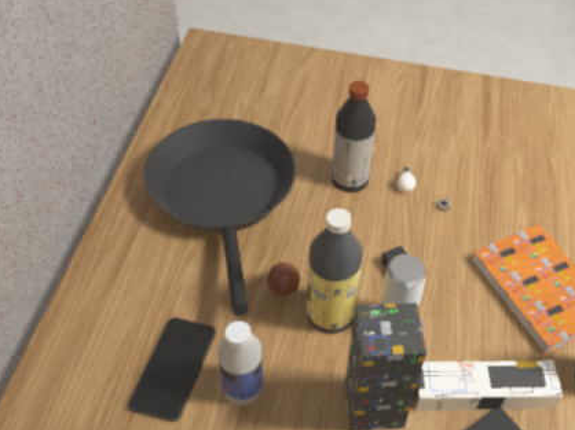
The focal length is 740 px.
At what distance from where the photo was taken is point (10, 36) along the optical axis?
933 mm

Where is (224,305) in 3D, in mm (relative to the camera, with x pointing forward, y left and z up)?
(1090, 90, -132)

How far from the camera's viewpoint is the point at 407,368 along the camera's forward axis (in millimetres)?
837

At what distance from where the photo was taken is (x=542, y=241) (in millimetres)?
1138

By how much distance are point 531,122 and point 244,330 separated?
2.461ft

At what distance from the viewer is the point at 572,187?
124.5 centimetres

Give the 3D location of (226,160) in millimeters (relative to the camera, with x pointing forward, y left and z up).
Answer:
(1275, 103, 94)

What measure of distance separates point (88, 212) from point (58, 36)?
0.314 metres

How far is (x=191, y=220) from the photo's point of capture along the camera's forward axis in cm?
118.8

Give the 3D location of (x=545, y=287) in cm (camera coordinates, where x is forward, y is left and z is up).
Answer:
(108.0, -38.9, -11.0)

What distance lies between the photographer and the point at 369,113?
1.122m

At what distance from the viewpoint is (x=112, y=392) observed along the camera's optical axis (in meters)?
1.003

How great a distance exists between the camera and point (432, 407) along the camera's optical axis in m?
0.971

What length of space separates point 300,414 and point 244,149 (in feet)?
1.640

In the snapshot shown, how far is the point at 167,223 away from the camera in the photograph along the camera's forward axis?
46.84 inches
